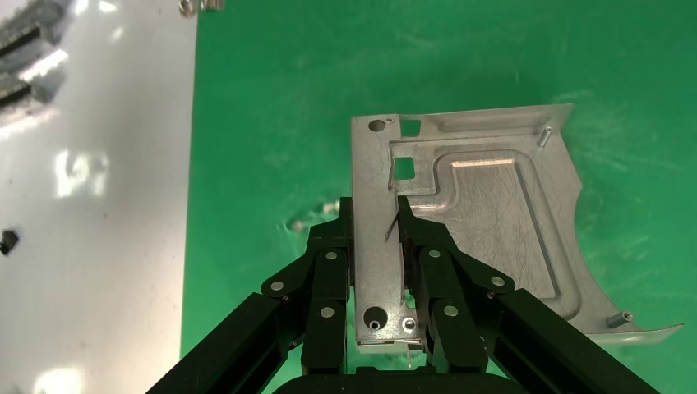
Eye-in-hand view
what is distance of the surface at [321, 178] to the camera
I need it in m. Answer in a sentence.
The depth is 0.243m.
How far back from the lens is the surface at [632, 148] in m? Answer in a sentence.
That's 0.212m.
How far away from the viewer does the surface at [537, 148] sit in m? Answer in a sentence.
Its depth is about 0.195m.
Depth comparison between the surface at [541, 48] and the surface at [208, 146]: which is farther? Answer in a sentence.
I think the surface at [208, 146].
